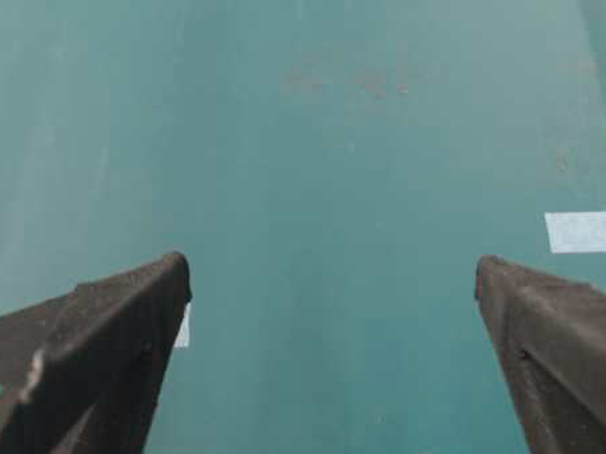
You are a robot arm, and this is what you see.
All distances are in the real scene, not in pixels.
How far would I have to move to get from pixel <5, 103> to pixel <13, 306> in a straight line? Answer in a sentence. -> A string stretched from pixel <5, 103> to pixel <13, 306> would measure 3.9in.
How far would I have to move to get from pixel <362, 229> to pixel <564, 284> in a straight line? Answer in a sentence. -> A string stretched from pixel <362, 229> to pixel <564, 284> would measure 7.3in.
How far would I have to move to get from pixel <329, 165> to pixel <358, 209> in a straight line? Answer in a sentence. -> A string stretched from pixel <329, 165> to pixel <358, 209> would measure 0.9in.
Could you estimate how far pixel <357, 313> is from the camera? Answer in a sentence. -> The camera sees pixel <357, 313> at a depth of 11.5in.
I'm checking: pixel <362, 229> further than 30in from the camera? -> no
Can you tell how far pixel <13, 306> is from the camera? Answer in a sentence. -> Pixel <13, 306> sits 11.6in from the camera.
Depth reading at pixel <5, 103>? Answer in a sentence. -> Seen from the camera, pixel <5, 103> lies at a depth of 13.8in.
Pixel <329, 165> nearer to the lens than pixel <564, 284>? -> no
